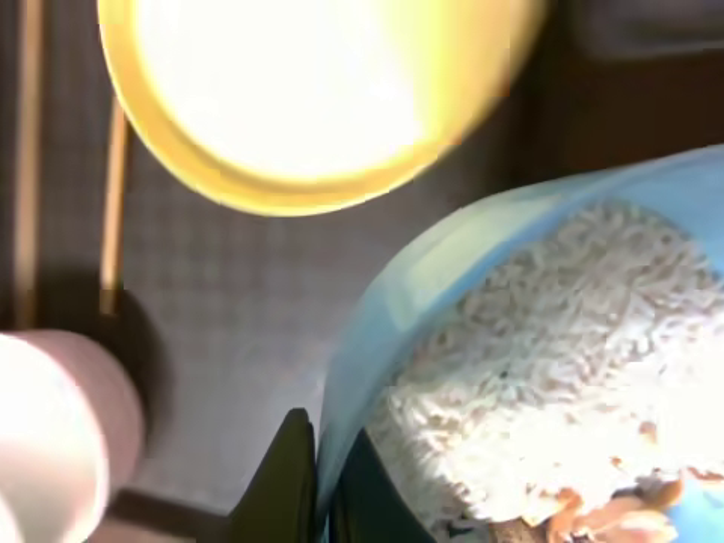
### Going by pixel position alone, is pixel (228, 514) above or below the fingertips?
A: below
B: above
A

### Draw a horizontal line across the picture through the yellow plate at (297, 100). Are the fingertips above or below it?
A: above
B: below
B

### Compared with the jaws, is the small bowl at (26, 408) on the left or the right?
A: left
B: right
A

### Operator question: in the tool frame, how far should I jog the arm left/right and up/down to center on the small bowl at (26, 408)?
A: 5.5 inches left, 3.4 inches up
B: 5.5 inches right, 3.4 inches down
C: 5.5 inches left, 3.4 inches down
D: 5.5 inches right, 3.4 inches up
C

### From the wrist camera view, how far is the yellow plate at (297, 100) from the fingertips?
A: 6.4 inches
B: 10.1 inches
A

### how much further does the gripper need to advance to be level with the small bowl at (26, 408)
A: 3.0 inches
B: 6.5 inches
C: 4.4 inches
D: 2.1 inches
C

